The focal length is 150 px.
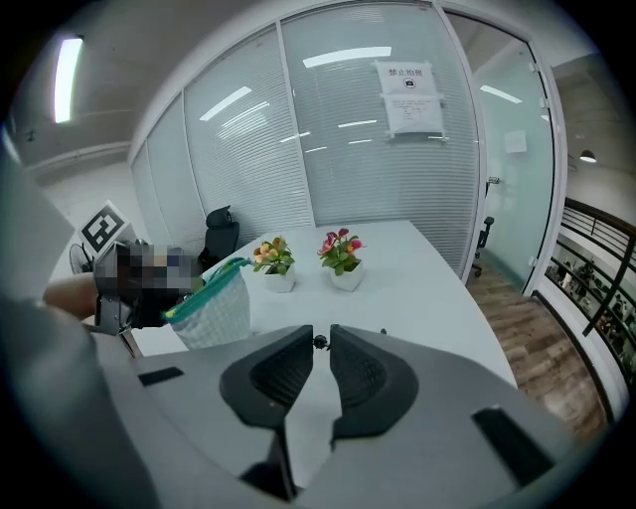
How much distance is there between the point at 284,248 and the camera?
377 mm

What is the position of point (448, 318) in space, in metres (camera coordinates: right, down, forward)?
(0.251, 0.129, 0.233)

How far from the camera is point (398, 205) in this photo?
819 millimetres

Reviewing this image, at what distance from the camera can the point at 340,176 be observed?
83.3 cm

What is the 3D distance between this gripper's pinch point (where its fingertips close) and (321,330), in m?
0.20

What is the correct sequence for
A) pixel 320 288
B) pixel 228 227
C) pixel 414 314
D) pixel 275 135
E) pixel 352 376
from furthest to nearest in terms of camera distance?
1. pixel 228 227
2. pixel 275 135
3. pixel 320 288
4. pixel 414 314
5. pixel 352 376

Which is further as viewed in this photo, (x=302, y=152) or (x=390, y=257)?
(x=302, y=152)

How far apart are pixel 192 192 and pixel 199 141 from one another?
0.49 metres

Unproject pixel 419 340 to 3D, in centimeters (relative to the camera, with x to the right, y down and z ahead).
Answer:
(17.1, 15.3, 21.6)

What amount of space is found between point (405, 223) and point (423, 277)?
1.701 ft

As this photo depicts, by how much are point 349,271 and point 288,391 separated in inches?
11.17

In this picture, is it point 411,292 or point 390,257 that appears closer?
point 411,292

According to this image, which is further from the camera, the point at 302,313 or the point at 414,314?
the point at 302,313

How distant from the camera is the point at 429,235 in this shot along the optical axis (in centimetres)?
84.0

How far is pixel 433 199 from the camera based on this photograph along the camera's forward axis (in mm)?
747

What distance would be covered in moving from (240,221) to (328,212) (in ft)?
2.41

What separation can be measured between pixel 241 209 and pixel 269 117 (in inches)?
27.25

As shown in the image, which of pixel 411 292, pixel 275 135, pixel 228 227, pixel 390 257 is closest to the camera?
pixel 411 292

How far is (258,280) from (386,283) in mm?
405

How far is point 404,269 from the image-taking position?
1.336 feet

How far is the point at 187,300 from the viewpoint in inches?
5.49

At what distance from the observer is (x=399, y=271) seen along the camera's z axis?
1.328 ft

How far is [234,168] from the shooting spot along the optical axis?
0.95 m

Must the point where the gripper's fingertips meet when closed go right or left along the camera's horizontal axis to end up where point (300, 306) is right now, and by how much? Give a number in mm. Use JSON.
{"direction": "left", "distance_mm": 46}

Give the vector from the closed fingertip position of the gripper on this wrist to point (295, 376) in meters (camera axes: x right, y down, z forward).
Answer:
(-0.009, 0.021, -0.031)

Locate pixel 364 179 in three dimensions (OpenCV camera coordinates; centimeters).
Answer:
(24.3, -43.3, 80.8)

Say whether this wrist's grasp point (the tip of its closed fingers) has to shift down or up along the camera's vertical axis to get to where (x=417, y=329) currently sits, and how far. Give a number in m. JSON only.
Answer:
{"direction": "down", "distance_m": 0.089}
